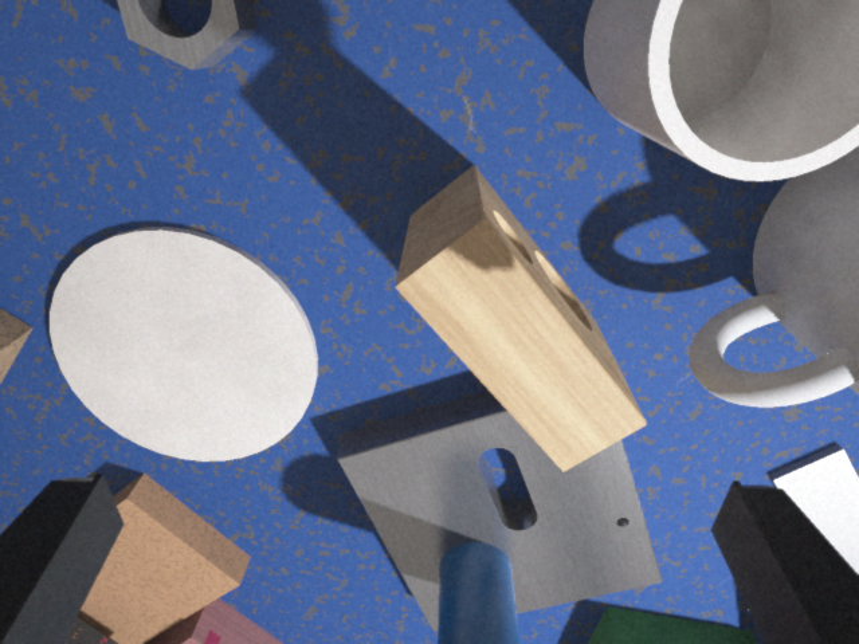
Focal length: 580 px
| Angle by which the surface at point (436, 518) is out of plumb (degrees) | 90 |
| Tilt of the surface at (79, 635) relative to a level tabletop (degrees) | 80 |
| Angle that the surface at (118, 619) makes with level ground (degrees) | 0 |
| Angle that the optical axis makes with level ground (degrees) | 63 |
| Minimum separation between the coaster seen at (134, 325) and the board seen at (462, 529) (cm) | 2 |
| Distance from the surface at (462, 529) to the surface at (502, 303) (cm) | 13 |
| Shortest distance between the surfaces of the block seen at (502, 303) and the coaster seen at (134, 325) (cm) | 5 |
